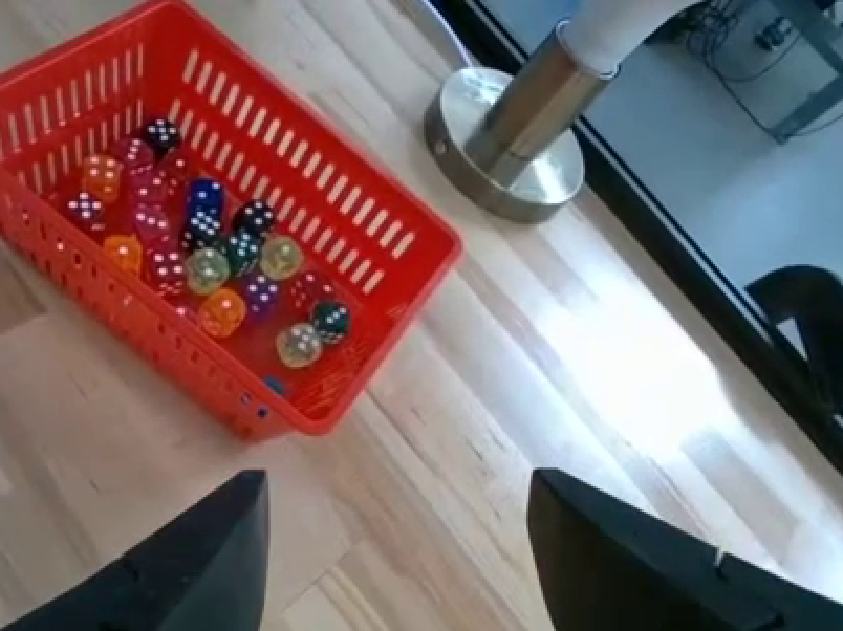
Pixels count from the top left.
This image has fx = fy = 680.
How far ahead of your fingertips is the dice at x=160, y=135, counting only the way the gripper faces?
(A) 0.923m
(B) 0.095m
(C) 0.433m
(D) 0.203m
(D) 0.203m
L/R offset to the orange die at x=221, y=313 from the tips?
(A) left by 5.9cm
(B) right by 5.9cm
(A) left by 5.9cm
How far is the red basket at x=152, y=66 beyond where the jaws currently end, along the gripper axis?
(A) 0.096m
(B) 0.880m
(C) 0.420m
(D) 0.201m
(D) 0.201m
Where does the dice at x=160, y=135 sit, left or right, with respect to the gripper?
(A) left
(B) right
(A) left
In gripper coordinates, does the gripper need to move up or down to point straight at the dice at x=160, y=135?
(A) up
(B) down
(A) up
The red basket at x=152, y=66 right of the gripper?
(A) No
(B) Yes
(A) No
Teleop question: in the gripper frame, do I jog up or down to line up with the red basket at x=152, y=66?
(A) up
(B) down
(A) up
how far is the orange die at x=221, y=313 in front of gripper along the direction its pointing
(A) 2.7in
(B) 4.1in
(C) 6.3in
(C) 6.3in
